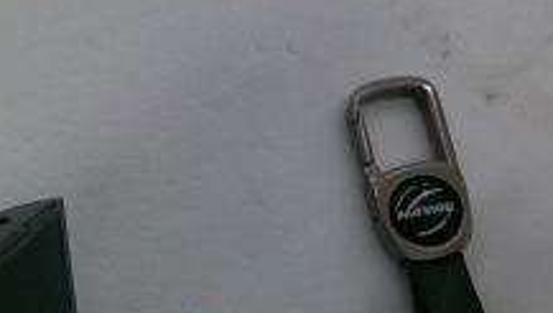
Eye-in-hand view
(1) Give me the depth of the spot at pixel [462, 21]. Report lengths in cm. Round it.
Solution: The depth at the spot at pixel [462, 21] is 14 cm.
(2) Distance of the spot at pixel [475, 153] from the lens, in cm? Round it.
Solution: Relative to the camera, the spot at pixel [475, 153] sits at a depth of 13 cm.
(3) Tell me how far into the scene the spot at pixel [495, 215] sits, measured from the camera. Report lengths in cm. Round it.
Solution: The range from the camera to the spot at pixel [495, 215] is 13 cm.
(4) Find the distance between the spot at pixel [215, 34] and the camera. Report lengths in cm. Round it.
Solution: The camera is separated from the spot at pixel [215, 34] by 14 cm.
